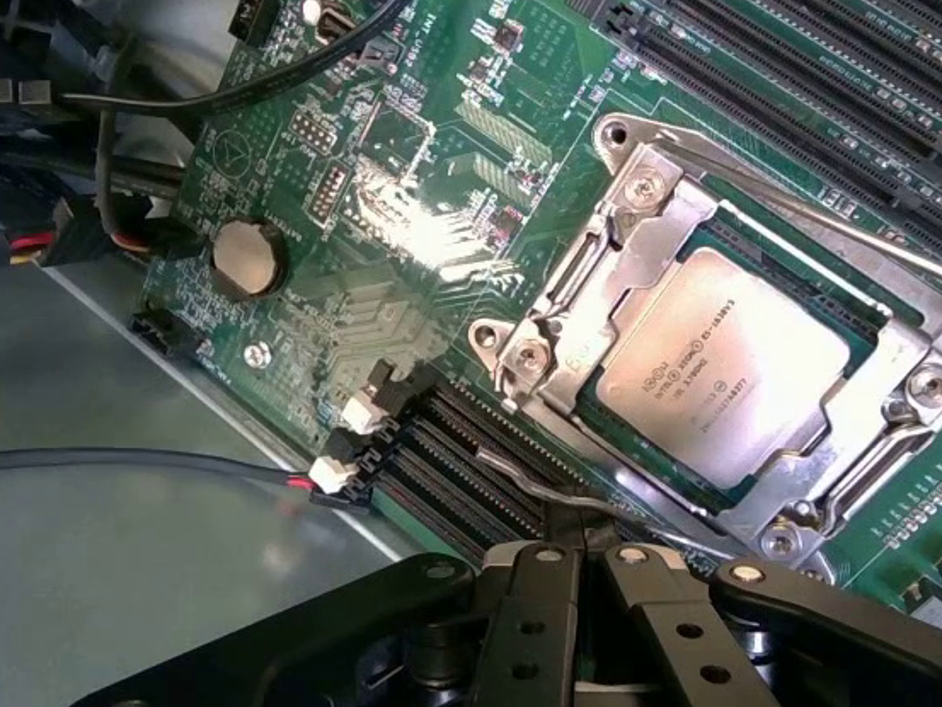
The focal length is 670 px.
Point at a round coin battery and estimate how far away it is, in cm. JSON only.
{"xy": [247, 258], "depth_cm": 17.8}
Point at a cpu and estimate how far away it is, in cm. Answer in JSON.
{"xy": [723, 387], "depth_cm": 14.2}
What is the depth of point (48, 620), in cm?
12.2
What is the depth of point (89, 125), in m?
0.199
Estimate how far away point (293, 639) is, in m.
0.085
